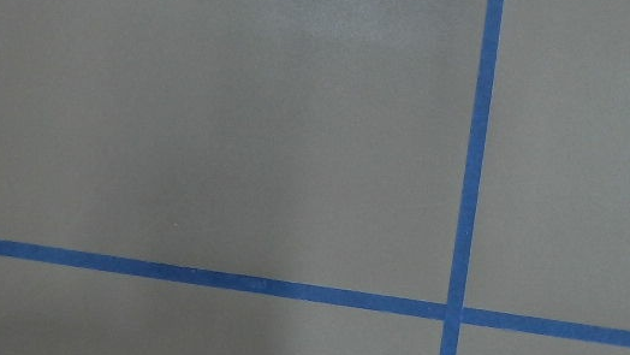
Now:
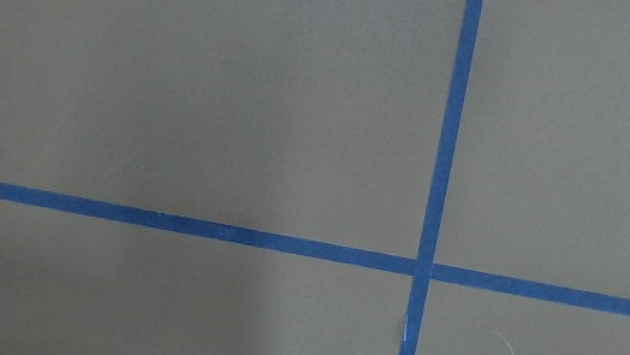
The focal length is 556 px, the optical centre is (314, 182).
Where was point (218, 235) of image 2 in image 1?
[250, 287]
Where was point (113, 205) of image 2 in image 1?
[148, 262]
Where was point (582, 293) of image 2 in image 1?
[612, 331]
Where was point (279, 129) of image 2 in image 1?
[306, 182]
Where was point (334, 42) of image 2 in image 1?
[356, 96]
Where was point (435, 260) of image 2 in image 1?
[465, 304]
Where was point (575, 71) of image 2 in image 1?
[590, 113]
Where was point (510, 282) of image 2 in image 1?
[539, 323]
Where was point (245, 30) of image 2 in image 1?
[270, 88]
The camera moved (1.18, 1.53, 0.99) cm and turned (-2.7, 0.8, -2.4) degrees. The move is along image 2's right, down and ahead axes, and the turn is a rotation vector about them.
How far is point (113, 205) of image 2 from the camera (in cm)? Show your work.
Same point in image 1: (148, 262)
Lens distortion: small
Corrected for the turn = (148, 262) rotated by (2.7, -0.8, 2.4) degrees = (138, 229)
Parallax in x = 138 - 113 = 25 px
Pixels from centre = 138 - 314 = -176 px
Depth = (focal length × move right - pixels from centre × move ahead) / parallax = (556 × 1.18 - (-176) × 0.99) / 25 = (656.08 - (-174.24)) / 25 = 830.32 / 25 = 33.2 cm
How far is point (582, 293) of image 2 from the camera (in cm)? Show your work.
Same point in image 1: (612, 331)
Lens distortion: small
Corrected for the turn = (612, 331) rotated by (2.7, -0.8, 2.4) degrees = (593, 314)
Parallax in y = 314 - 293 = 21 px
Pixels from centre = 314 - 182 = 132 px
Depth = (focal length × move down - pixels from centre × move ahead) / parallax = (556 × 1.53 - 132 × 0.99) / 21 = (850.68 - 130.68) / 21 = 720 / 21 = 34.3 cm
